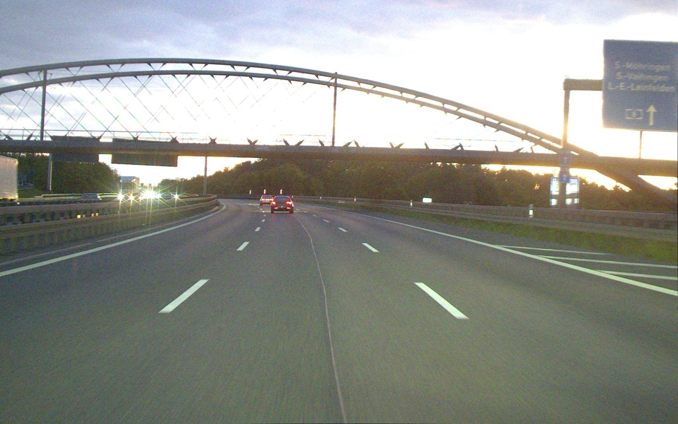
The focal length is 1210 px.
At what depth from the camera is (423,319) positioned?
14856 millimetres

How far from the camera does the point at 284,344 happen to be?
40.6ft

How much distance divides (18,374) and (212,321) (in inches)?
178

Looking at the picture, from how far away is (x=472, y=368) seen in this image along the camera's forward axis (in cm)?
1069

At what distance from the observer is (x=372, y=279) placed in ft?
70.5

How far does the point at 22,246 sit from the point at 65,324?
19.8 m

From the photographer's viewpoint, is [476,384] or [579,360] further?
[579,360]

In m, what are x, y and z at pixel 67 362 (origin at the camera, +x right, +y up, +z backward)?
(-2.45, -1.40, -11.03)

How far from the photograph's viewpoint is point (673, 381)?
10.1 metres

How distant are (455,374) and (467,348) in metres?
1.71

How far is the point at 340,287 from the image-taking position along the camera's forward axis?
19.6 meters

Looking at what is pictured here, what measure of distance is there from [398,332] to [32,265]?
1424cm

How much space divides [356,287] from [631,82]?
4697 centimetres

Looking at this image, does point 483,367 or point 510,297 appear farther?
point 510,297

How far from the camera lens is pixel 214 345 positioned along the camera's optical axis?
12.3m

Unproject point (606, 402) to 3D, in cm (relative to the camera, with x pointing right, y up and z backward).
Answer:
(200, -143, -897)

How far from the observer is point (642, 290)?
19.7 m

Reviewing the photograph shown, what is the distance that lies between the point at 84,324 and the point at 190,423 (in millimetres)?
6342

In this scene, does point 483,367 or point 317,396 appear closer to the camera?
point 317,396

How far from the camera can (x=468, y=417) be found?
8.46 metres

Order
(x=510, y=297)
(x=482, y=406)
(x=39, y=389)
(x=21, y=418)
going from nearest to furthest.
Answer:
(x=21, y=418)
(x=482, y=406)
(x=39, y=389)
(x=510, y=297)

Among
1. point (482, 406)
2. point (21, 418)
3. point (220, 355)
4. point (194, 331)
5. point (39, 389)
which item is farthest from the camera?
point (194, 331)

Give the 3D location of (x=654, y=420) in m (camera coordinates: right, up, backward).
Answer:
(2.17, -1.44, -8.27)
